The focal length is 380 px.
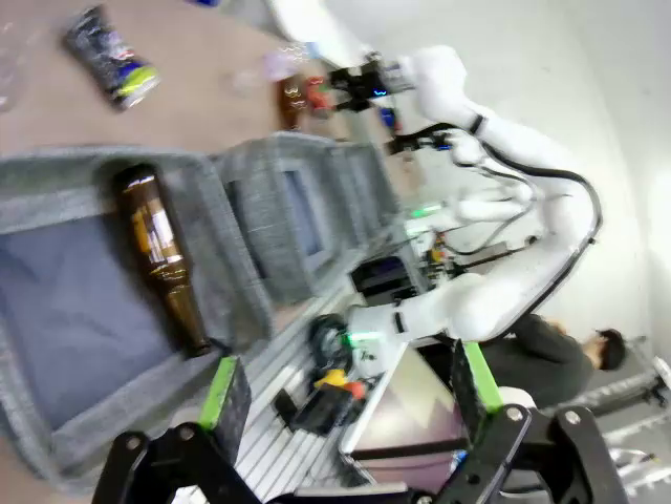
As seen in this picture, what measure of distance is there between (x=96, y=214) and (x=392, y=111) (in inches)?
99.30

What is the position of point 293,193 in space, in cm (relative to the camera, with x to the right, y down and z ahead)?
(-7.8, -11.7, 68.7)

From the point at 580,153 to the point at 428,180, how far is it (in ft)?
4.67

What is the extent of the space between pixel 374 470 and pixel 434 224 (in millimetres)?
1557

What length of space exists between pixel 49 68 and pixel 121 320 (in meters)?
0.28

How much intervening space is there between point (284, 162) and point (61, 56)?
41.6cm

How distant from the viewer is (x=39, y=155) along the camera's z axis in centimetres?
19.9

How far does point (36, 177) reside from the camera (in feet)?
0.78

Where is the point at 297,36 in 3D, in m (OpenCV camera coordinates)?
(-0.120, -0.690, 1.045)

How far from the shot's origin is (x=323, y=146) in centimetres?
67.6

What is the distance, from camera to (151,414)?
0.976 feet

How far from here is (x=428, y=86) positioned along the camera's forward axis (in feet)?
2.47

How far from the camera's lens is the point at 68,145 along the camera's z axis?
0.30 metres

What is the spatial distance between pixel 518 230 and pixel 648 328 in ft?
6.11

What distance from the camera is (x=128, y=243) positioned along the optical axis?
0.34 metres

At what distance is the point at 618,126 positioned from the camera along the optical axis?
2.42m

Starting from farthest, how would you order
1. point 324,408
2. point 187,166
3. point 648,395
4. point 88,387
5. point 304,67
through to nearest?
1. point 304,67
2. point 324,408
3. point 648,395
4. point 187,166
5. point 88,387

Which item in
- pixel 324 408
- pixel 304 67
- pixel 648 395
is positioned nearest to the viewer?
pixel 648 395

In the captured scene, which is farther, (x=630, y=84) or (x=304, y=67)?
(x=630, y=84)

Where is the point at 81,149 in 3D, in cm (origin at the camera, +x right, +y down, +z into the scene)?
(-19.3, -8.2, 23.5)

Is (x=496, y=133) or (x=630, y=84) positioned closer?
(x=496, y=133)

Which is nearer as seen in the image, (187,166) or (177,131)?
(187,166)

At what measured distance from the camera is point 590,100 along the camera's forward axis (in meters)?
2.57
